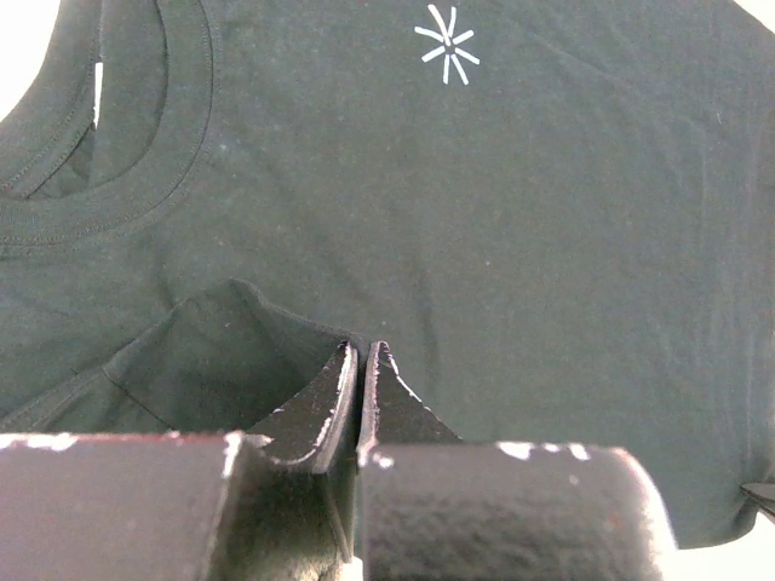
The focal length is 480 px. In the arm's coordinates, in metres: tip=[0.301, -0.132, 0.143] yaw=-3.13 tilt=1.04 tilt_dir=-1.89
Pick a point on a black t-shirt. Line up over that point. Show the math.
Black t-shirt: pixel (517, 193)
Where the gripper would land: (273, 340)
Gap right in the image ≈ 0.173 m
Gap up in the image ≈ 0.104 m
Image right, in the arm's axes = (cos(yaw), sin(yaw)) = (cos(-3.13), sin(-3.13)) = (-1.000, -0.012)
Image up, in the arm's axes = (-sin(yaw), cos(yaw)) = (0.012, -1.000)
Move = gap right × image right + gap up × image up = 0.173 × (-1.000, -0.012) + 0.104 × (0.012, -1.000) = (-0.172, -0.106) m
Goal = tip + move = (0.301, -0.132) + (-0.172, -0.106) = (0.129, -0.238) m
Length of the move = √((-0.172)² + (-0.106)²) = 0.202 m
Already lined up (within 0.02 m)? 0.202 ≥ 0.02, so no
